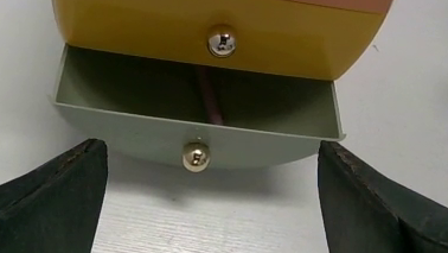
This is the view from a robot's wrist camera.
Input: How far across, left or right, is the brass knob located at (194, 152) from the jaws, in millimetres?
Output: 20 millimetres to the left.
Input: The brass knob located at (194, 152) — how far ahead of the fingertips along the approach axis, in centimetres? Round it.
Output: 11 centimetres.
